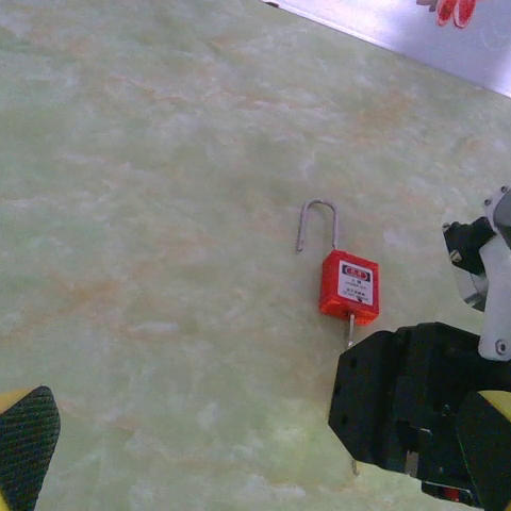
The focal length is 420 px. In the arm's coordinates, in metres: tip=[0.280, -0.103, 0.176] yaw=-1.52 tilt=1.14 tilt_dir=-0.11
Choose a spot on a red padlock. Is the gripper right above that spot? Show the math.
Red padlock: pixel (350, 277)
Going straight down, the gripper lands at: (163, 471)
Error right in the image ~ 0.113 m
Error up in the image ~ 0.128 m
Image right, in the arm's axes = (cos(yaw), sin(yaw)) = (cos(-1.52), sin(-1.52)) = (0.051, -0.999)
Image up, in the arm's axes = (-sin(yaw), cos(yaw)) = (0.999, 0.051)
Move = error right * image right + error up * image up = 0.113 * (0.051, -0.999) + 0.128 * (0.999, 0.051) = (0.134, -0.106) m
Goal = tip + move = (0.280, -0.103) + (0.134, -0.106) = (0.414, -0.209) m
Distance to move = sqrt(0.134**2 + (-0.106)**2) = 0.171 m
Lined up (within 0.02 m)? 0.171 >= 0.02, so no
